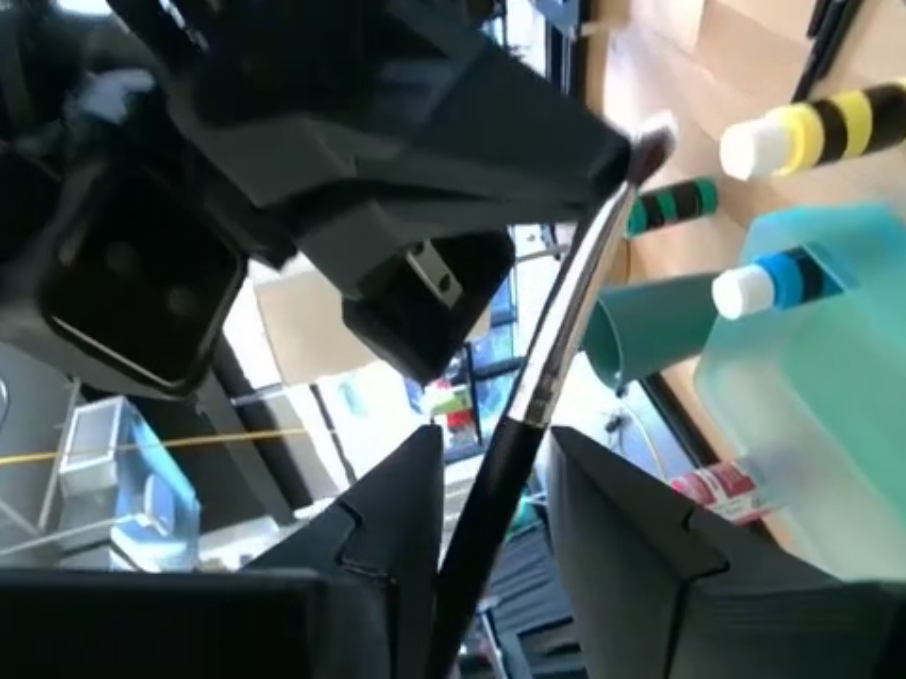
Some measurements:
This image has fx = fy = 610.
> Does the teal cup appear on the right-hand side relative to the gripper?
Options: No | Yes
Yes
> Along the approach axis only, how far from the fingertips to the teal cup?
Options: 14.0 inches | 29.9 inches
14.0 inches
